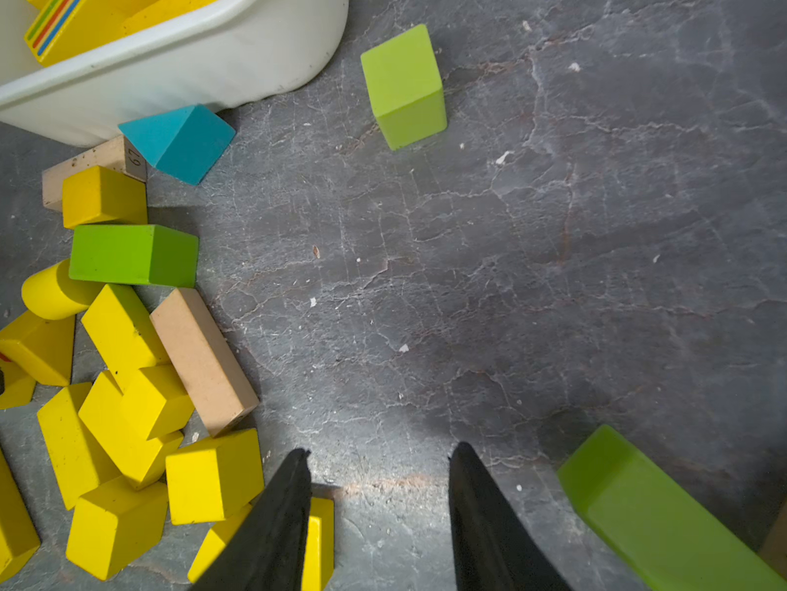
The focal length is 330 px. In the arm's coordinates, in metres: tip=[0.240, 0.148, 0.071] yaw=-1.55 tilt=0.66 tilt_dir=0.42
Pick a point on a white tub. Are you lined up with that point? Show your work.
White tub: at (142, 97)
Where the gripper would land if lowered vertically: (416, 421)
Error right in the image: about -0.133 m
Error up in the image: about 0.149 m
Image right, in the arm's axes = (cos(yaw), sin(yaw)) = (cos(-1.55), sin(-1.55)) = (0.021, -1.000)
Image up, in the arm's axes = (-sin(yaw), cos(yaw)) = (1.000, 0.021)
Move = error right * image right + error up * image up = -0.133 * (0.021, -1.000) + 0.149 * (1.000, 0.021) = (0.146, 0.136) m
New position = tip + move = (0.240, 0.148) + (0.146, 0.136) = (0.386, 0.284) m
Length of the move = sqrt(0.146^2 + 0.136^2) = 0.200 m
Lined up (within 0.02 m)? 0.200 >= 0.02, so no
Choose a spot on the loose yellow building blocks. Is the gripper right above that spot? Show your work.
Loose yellow building blocks: at (126, 333)
Where the gripper would land if lowered vertically: (416, 421)
Error right in the image: about -0.164 m
Error up in the image: about 0.036 m
Image right, in the arm's axes = (cos(yaw), sin(yaw)) = (cos(-1.55), sin(-1.55)) = (0.021, -1.000)
Image up, in the arm's axes = (-sin(yaw), cos(yaw)) = (1.000, 0.021)
Move = error right * image right + error up * image up = -0.164 * (0.021, -1.000) + 0.036 * (1.000, 0.021) = (0.033, 0.165) m
New position = tip + move = (0.240, 0.148) + (0.033, 0.165) = (0.273, 0.313) m
Length of the move = sqrt(0.033^2 + 0.165^2) = 0.168 m
Lined up (within 0.02 m)? 0.168 >= 0.02, so no
